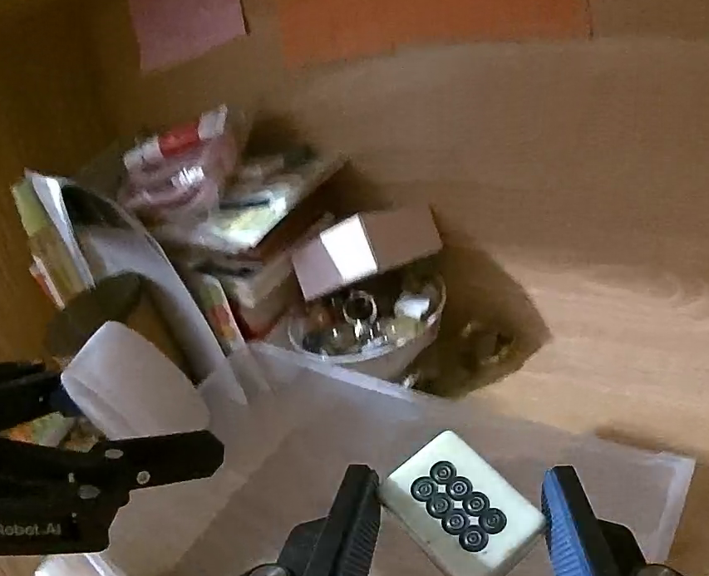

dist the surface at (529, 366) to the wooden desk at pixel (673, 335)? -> Around 100 mm, point to point.
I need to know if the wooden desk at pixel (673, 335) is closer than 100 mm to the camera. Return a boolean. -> false
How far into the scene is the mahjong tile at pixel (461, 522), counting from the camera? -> Somewhere near 102 mm.
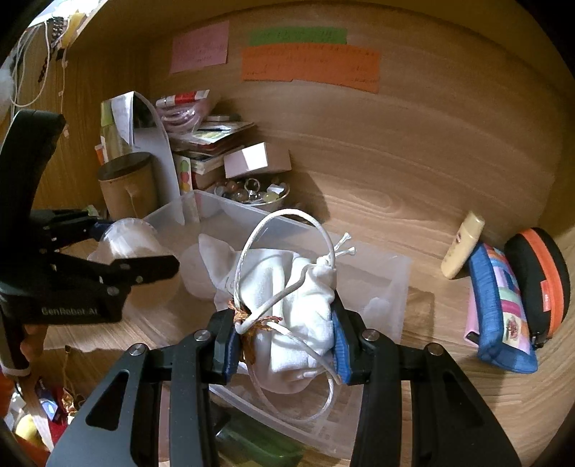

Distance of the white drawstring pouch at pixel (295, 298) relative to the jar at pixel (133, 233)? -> ~133 mm
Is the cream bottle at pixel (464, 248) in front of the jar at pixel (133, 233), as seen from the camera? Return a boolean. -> false
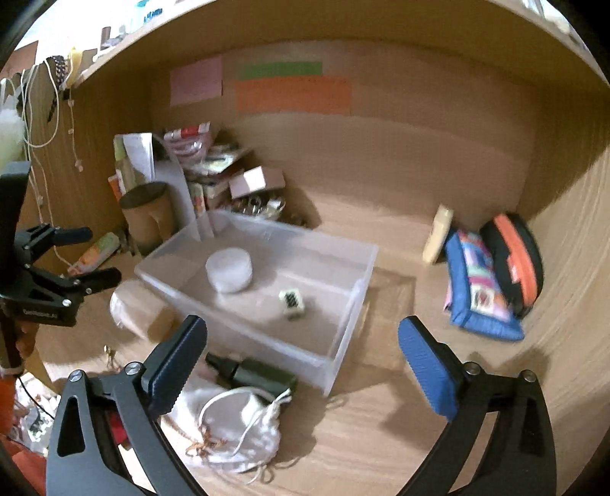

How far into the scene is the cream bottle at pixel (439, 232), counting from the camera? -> Somewhere near 317 mm.
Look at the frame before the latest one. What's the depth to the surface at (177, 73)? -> Depth: 304 mm.
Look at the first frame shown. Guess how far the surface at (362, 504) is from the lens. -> Around 98 mm.
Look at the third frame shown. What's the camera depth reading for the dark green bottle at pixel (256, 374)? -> About 189 mm from the camera.
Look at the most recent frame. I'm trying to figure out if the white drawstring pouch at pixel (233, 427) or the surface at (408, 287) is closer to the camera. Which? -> The white drawstring pouch at pixel (233, 427) is in front.
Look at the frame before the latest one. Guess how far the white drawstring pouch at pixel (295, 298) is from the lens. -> The depth is 99 mm.
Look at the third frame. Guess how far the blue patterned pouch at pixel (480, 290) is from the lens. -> Looks like 224 mm.
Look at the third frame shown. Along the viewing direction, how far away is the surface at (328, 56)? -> Around 259 mm.
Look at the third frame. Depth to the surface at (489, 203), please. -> Approximately 293 mm.
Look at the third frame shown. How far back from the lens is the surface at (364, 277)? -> 228 mm or so.
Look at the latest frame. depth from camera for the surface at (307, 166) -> 386 mm, roughly.
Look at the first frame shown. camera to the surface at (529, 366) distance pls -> 328 mm.
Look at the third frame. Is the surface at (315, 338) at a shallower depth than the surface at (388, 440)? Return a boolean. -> false
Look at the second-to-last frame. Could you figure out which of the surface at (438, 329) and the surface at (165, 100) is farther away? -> It would be the surface at (165, 100).
